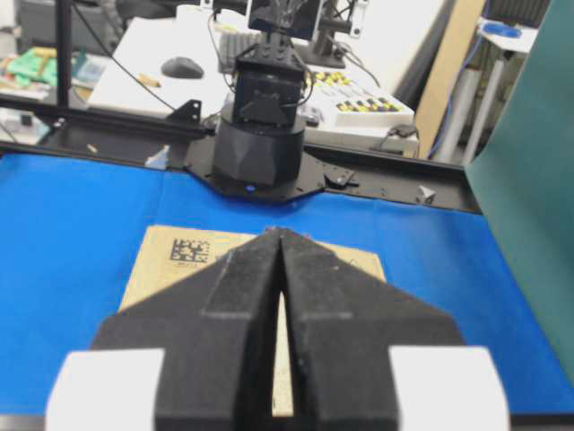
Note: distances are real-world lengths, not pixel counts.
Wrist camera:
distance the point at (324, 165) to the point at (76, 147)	0.377m
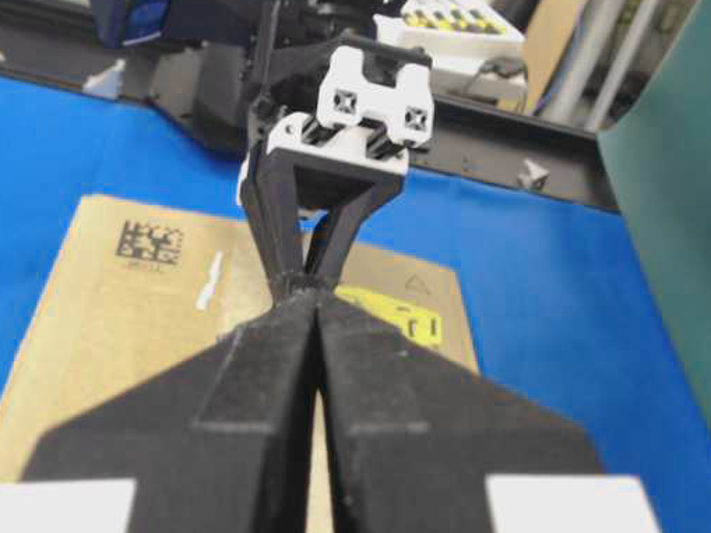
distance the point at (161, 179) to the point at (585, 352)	0.347m
